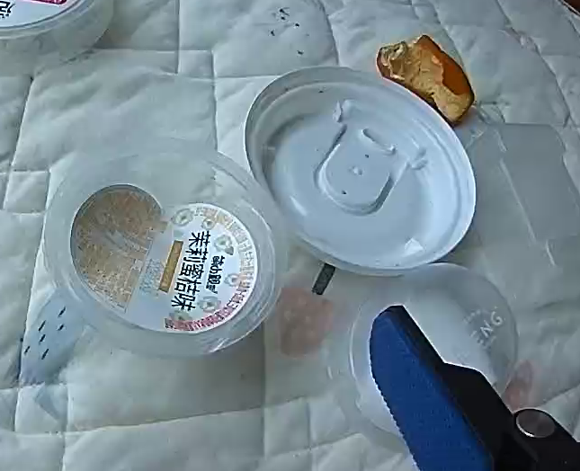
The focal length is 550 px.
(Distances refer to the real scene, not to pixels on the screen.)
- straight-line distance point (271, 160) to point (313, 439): 107mm
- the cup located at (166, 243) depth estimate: 159mm
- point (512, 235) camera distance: 227mm
